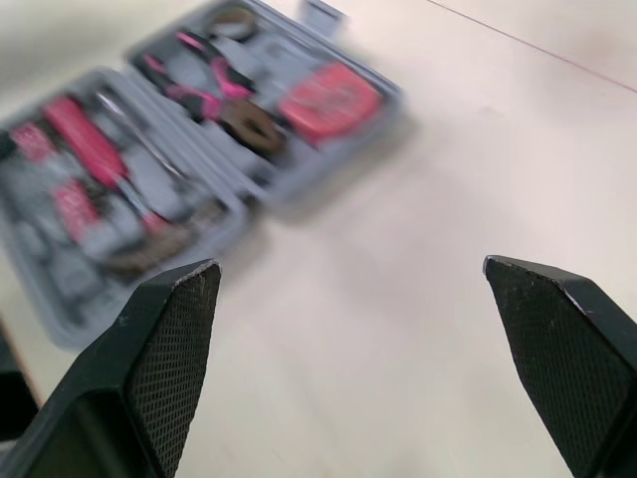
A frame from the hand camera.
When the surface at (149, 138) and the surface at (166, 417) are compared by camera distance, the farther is the surface at (149, 138).
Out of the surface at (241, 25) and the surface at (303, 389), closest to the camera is the surface at (303, 389).
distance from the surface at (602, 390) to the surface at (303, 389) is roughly 14.4cm
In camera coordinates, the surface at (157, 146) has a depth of 25.5cm.
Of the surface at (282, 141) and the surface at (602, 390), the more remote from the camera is the surface at (282, 141).
